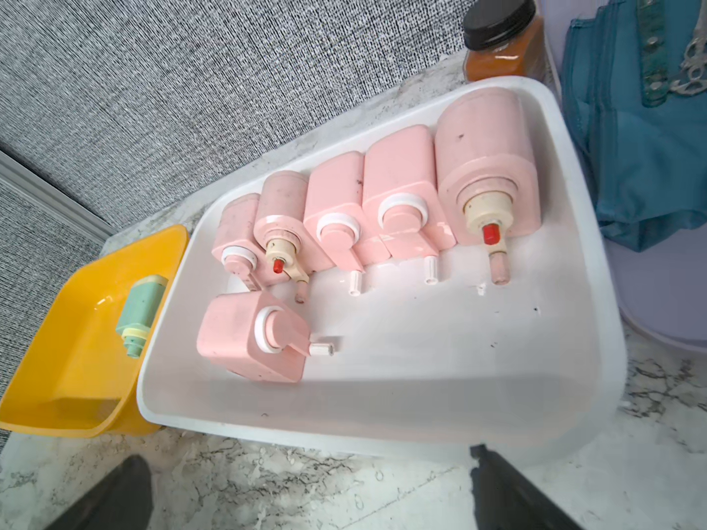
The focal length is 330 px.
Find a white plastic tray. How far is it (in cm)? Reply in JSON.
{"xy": [465, 361], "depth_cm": 23.3}
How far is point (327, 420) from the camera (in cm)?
27.1
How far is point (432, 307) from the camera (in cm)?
26.3
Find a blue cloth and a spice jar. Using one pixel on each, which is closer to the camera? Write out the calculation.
Blue cloth: pixel (679, 168), depth: about 18.4 cm
Spice jar: pixel (504, 38), depth: about 22.6 cm
Compare the depths: 18.4 < 22.6
Closer: blue cloth
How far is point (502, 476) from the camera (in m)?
0.082
